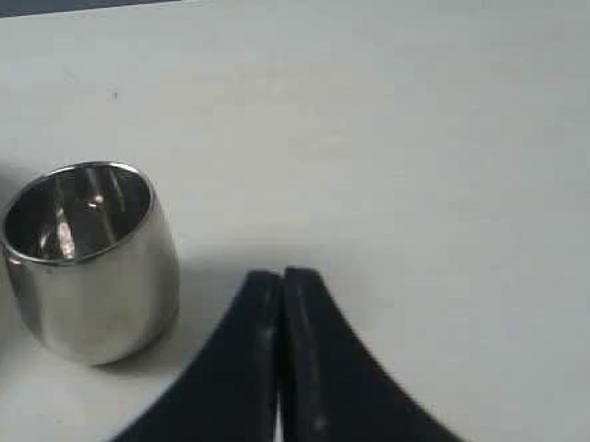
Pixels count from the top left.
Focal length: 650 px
> How deep is the cup relative to the fingertips, in the gripper's pointing direction?
13.9 cm.
> gripper to the cup: go left or go right?
Easy: left.
